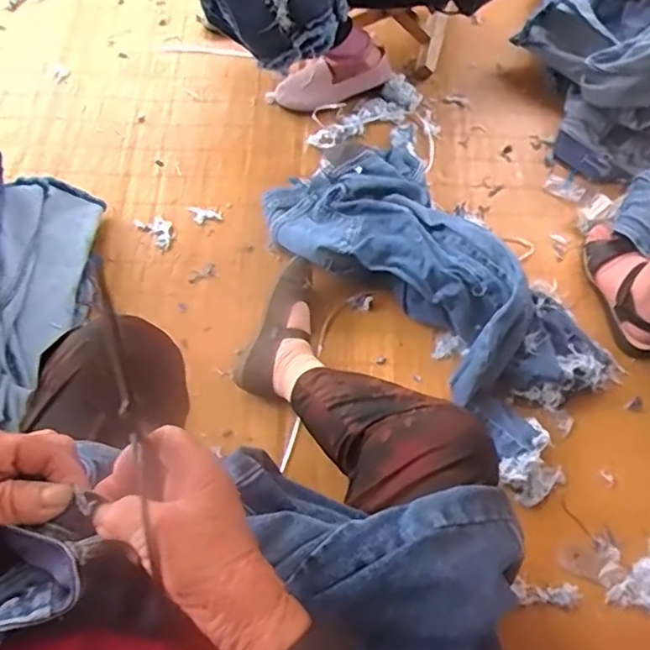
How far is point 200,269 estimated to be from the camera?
1.028 m

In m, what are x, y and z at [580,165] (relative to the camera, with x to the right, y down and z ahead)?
(0.487, -0.303, 1.159)

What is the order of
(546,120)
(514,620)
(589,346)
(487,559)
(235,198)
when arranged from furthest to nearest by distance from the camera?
(546,120)
(235,198)
(589,346)
(514,620)
(487,559)

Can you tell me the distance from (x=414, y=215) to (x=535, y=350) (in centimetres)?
28.4

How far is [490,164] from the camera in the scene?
45.46 inches

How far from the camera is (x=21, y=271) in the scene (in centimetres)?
85.6

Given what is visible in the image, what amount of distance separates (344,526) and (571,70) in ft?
3.510

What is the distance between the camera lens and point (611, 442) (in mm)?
943

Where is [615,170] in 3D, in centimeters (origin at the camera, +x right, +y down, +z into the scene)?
(55.1, -29.4, 115.6)

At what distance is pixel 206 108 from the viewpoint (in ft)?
3.803

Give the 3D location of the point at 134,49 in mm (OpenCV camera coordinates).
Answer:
(-372, -540, 1192)

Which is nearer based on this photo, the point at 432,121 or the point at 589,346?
the point at 589,346

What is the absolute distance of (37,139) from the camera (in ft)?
3.547

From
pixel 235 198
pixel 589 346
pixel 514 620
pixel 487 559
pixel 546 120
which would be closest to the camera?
pixel 487 559

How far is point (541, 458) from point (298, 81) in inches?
31.37

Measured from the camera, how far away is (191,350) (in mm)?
970

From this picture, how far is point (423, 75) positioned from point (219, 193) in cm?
47.8

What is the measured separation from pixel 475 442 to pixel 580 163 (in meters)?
0.794

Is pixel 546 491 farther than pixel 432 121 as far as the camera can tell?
No

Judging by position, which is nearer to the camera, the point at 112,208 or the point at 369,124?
the point at 112,208

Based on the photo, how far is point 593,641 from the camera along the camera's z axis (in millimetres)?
828

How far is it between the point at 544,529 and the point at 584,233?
1.740 feet

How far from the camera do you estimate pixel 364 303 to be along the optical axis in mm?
1022
